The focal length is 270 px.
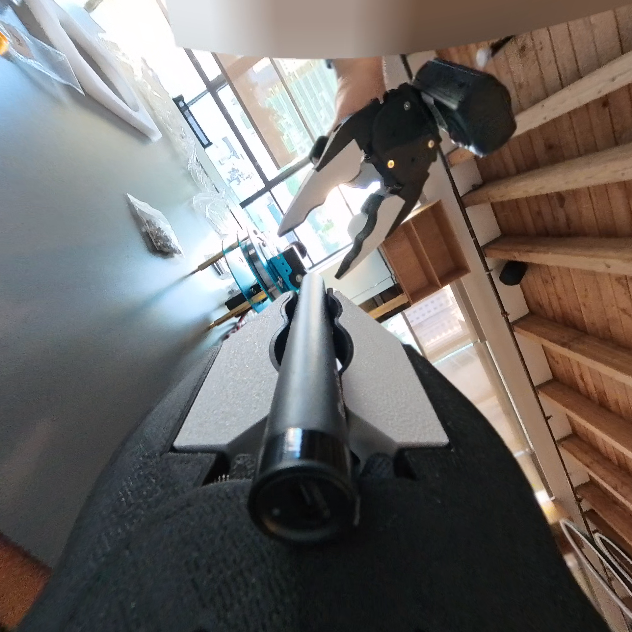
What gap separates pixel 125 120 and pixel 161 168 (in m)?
0.057

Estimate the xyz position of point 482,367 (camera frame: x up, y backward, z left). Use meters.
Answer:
(-0.791, -4.100, -2.568)

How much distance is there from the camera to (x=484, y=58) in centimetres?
213.7

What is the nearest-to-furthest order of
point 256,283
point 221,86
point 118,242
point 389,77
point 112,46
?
point 118,242
point 256,283
point 112,46
point 389,77
point 221,86

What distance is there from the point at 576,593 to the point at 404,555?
0.091 ft

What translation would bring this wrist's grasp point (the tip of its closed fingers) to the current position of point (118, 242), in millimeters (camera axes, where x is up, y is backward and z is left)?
(40, -39, 142)

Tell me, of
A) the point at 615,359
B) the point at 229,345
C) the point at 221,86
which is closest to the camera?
the point at 229,345

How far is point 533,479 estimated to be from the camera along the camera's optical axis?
4.773 meters

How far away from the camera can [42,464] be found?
0.302 feet

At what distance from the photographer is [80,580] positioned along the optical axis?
44 mm

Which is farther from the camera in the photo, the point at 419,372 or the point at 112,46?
the point at 112,46

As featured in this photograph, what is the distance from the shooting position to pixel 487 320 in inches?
147.36

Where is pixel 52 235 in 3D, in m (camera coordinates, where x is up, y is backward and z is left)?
(0.044, -0.145, 0.144)

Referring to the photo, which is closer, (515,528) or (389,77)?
(515,528)

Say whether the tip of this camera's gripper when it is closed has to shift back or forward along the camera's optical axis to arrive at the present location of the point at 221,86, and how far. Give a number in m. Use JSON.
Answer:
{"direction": "forward", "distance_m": 2.954}

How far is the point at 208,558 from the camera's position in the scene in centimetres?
4.3

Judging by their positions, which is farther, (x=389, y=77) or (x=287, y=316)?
(x=389, y=77)

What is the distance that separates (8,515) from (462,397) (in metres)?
0.139

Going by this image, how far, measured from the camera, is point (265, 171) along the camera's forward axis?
338.9 centimetres

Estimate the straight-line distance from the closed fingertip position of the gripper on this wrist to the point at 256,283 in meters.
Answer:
0.114

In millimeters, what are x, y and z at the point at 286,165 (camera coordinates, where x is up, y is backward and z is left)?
(1913, -3375, 371)

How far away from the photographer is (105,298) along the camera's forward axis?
15.5 cm

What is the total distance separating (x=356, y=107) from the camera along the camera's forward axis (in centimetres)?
25.0

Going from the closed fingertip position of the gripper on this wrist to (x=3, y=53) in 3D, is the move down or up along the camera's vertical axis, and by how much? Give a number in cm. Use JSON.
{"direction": "up", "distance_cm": 17.1}

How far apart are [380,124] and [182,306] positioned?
22.3 cm

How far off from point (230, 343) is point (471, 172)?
401.5cm

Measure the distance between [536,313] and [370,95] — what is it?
4554 millimetres
